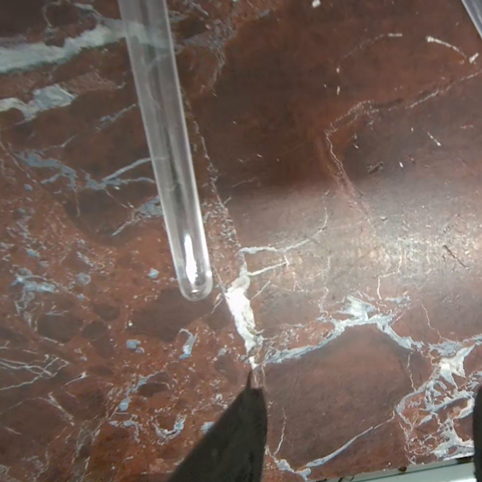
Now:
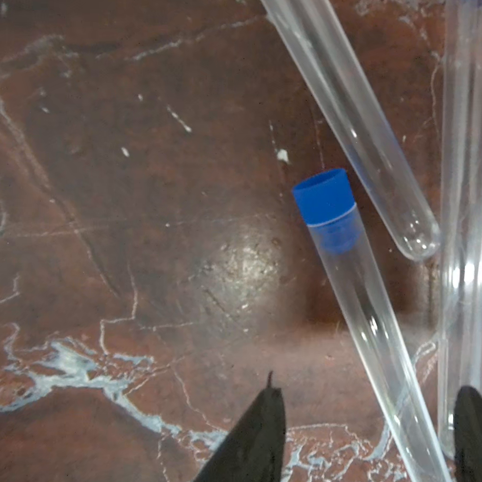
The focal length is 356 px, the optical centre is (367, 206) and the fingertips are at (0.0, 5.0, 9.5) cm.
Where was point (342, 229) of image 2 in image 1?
out of view
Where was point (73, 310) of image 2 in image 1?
[362, 272]
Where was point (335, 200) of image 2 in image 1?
out of view
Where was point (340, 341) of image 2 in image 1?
out of view
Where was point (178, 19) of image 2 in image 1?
[436, 79]
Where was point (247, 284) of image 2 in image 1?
[469, 237]
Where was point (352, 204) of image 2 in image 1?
out of view
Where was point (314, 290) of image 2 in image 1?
out of view
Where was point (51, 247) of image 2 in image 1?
[352, 233]
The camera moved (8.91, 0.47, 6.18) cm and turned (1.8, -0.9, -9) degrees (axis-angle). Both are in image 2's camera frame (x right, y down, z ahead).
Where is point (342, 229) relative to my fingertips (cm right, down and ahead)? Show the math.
In image 1: out of view, so can't triangulate
Depth ≈ 9.7 cm
Right of the camera = (x - centre x) · depth / focal length = (342 - 367) · 9.7 / 356 = -0.7 cm
Down from the camera = (y - centre y) · depth / focal length = (229 - 206) · 9.7 / 356 = 0.6 cm
Offset = (right, down, depth) - fingertips = (-0.7, 0.6, 9.7) - (0.0, 5.0, 9.5) = (-0.7, -4.4, 0.2) cm
Between the fingers? no
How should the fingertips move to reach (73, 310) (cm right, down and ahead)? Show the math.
In image 1: (362, 272)
Lens distortion: small
Corrected for the turn = (362, 272) rotated by (-1.8, 0.9, 9) degrees = (356, 282)
Disparity in x = 356 - 73 = 283 px
Pixels from centre = 356 - 367 = -11 px
Depth = (focal length · move right - pixels from centre · move ahead) / disparity = (356 · 8.91 - (-11) · 6.18) / 283 = (3171.96 - (-67.98)) / 283 = 3239.94 / 283 = 11.4 cm
Right of the camera ≈ -9.5 cm
Down from the camera ≈ 3.1 cm
Offset = (right, down, depth) - fingertips = (-9.5, 3.1, 11.4) - (0.0, 5.0, 9.5) = (-9.5, -1.9, 1.9) cm
Between the fingers? no
